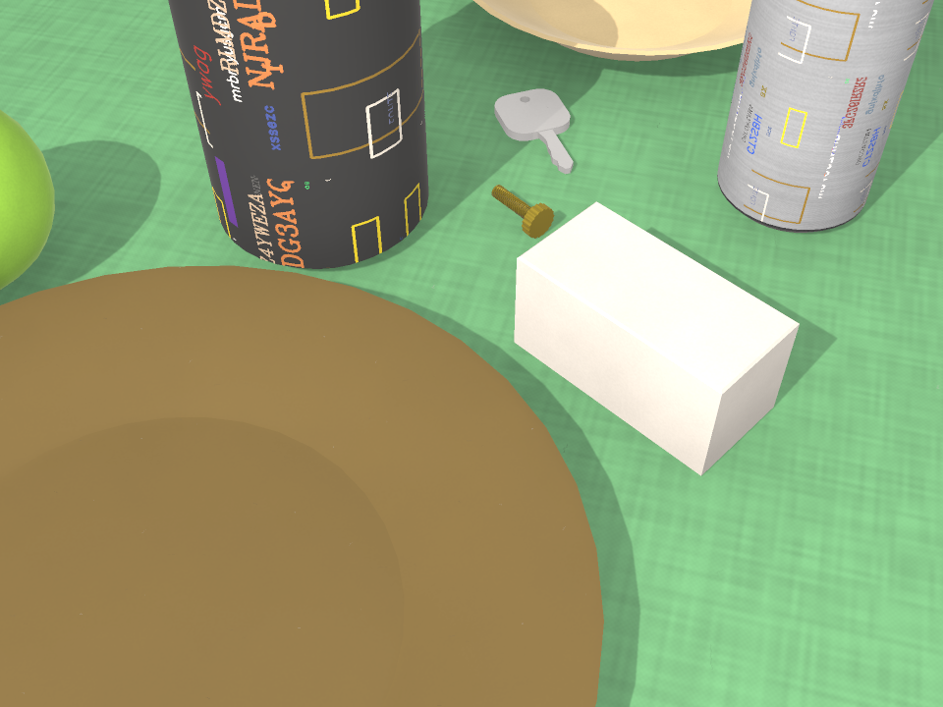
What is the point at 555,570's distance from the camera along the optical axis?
278 millimetres

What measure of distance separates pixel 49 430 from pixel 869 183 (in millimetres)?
277

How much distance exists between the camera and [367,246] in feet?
1.199

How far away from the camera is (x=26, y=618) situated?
283mm

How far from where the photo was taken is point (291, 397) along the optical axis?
32.7 cm

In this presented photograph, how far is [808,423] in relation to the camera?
0.329 meters

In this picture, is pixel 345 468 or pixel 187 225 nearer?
pixel 345 468

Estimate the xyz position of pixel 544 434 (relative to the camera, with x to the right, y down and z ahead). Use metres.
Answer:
(0.020, 0.022, 0.303)

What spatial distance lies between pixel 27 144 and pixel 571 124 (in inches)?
7.78

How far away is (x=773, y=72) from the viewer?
13.53 inches

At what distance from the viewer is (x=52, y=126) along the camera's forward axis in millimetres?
430

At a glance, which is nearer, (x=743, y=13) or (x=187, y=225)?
(x=187, y=225)

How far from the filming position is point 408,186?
363 mm

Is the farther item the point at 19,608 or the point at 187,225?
the point at 187,225

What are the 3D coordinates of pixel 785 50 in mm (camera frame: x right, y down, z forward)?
(96, -92, 336)

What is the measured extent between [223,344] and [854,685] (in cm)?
20.1

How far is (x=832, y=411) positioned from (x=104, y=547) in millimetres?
213
